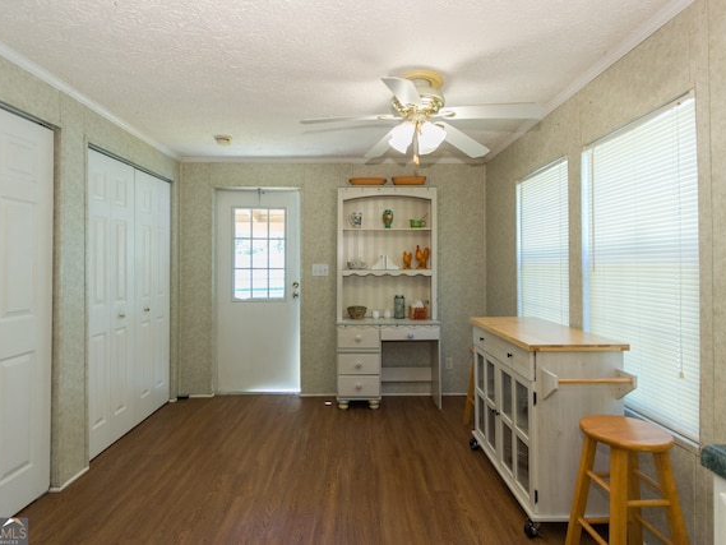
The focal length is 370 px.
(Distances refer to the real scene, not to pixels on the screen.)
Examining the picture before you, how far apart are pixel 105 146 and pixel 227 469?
238 cm

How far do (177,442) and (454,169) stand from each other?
3501 mm

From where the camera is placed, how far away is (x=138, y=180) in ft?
10.1

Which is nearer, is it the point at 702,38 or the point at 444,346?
the point at 702,38

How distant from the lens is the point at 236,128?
9.70ft

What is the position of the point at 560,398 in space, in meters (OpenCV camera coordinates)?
(0.93, 0.59, 1.77)

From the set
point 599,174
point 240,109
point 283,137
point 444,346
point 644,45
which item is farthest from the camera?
point 444,346

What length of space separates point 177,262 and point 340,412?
217 cm

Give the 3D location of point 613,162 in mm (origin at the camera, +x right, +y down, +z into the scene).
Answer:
(1323, -582, 2004)

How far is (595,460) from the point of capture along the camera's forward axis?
69.5 inches

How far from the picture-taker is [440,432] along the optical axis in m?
3.01

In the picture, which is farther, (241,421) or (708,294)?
(241,421)

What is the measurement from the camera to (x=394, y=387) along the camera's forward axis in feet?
12.6

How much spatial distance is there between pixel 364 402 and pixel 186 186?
2808 mm

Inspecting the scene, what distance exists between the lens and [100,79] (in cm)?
217

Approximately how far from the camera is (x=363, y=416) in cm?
331

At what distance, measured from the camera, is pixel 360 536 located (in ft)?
5.99

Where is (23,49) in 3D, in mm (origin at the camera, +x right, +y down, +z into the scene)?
(-1714, -1128, 1839)

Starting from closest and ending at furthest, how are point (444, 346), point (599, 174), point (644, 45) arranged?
point (644, 45) → point (599, 174) → point (444, 346)

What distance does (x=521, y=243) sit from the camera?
3.15 metres

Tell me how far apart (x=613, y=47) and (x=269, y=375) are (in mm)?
3748

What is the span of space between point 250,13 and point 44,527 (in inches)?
106
